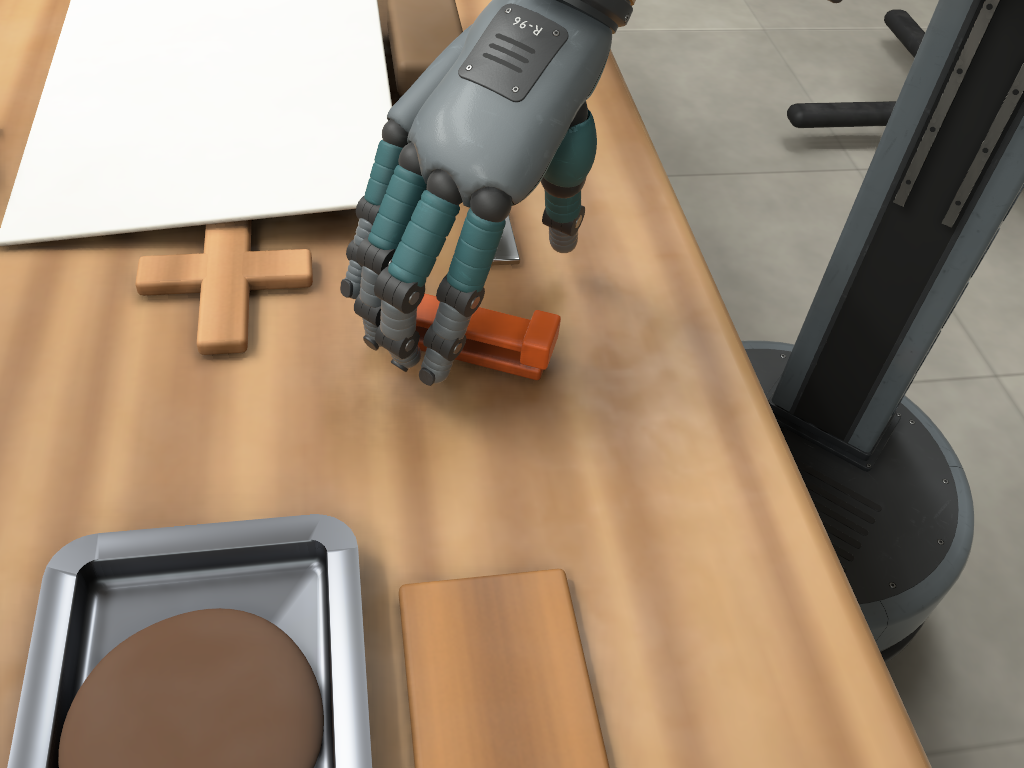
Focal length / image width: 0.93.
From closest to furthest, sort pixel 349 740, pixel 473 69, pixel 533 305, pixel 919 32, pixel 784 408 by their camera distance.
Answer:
1. pixel 349 740
2. pixel 473 69
3. pixel 533 305
4. pixel 784 408
5. pixel 919 32

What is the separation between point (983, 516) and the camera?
1436 millimetres

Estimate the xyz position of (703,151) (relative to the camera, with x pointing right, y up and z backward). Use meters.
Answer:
(0.407, 0.495, -2.037)

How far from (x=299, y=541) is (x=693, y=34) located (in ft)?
7.439

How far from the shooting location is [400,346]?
1.414 ft

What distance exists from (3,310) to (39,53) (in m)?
0.256

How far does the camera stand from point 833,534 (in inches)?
44.17

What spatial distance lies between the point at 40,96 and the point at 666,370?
44.0 centimetres

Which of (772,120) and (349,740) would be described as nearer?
(349,740)

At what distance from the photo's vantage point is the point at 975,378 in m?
1.635

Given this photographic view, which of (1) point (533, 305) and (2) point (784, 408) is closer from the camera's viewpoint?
(1) point (533, 305)

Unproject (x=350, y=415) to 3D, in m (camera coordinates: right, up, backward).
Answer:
(-0.077, -0.015, -0.457)

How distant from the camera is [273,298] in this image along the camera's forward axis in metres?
0.507

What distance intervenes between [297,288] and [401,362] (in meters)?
0.100

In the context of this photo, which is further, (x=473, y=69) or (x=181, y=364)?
(x=181, y=364)

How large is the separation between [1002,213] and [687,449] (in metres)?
0.625

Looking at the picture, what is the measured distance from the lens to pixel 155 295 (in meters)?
0.502

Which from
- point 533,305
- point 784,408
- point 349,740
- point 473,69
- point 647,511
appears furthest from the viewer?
point 784,408

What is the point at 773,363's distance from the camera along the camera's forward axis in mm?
1306

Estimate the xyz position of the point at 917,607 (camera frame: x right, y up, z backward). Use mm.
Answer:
(454, -250, -1071)

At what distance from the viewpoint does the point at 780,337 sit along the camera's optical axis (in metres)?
1.666

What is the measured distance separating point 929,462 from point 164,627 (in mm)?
1074

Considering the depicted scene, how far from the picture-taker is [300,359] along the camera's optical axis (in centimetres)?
47.9
